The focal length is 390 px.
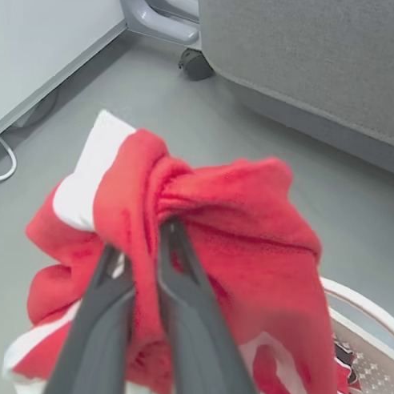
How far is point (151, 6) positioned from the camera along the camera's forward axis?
0.762 m

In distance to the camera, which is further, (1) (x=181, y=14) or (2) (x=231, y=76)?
(1) (x=181, y=14)

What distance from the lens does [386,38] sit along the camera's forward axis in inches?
14.40

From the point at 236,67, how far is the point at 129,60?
342 mm

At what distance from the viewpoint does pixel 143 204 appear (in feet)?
0.303

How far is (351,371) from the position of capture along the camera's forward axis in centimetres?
35.0

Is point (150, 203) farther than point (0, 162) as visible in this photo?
No

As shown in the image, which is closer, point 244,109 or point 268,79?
point 268,79

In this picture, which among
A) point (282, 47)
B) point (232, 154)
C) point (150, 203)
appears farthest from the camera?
point (232, 154)

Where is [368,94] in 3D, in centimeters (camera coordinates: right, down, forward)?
(17.5, -10.6, 41.7)

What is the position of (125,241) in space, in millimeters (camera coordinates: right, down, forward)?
(-16, 10, 87)

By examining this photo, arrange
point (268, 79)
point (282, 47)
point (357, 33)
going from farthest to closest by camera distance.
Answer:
point (268, 79) > point (282, 47) > point (357, 33)

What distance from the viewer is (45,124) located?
0.706m

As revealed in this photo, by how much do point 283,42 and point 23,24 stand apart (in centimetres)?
39.1

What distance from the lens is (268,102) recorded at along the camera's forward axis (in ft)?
1.771

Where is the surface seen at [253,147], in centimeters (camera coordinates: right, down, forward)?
(8.7, -7.7, 61.9)

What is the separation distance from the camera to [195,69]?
0.714m

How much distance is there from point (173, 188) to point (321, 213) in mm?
480

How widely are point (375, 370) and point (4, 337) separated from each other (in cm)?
42.9

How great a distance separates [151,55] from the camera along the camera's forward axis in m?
0.782

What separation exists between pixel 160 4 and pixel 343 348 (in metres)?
0.684

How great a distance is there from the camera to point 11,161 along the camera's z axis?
2.167 ft

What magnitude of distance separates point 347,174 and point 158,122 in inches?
12.22
